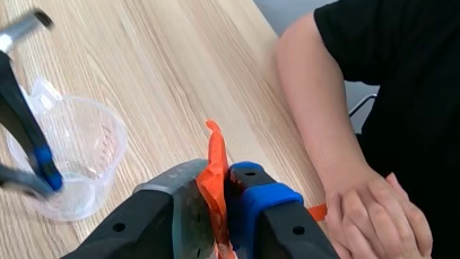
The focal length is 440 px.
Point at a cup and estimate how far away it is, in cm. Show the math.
Position in the image: (85, 134)
Endpoints: (75, 96), (79, 218)
Size in the image = sqrt((79 - 75)^2 + (218 - 96)^2) = 122 px
True size ≈ 11.2 cm
Depth = focal length * true size / size in the image = 440 * 11.2 / 122 = 40.4 cm
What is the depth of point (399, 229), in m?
0.45
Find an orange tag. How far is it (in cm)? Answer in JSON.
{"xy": [210, 181], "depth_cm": 11.5}
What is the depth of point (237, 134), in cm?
57.1
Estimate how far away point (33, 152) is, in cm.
27.5
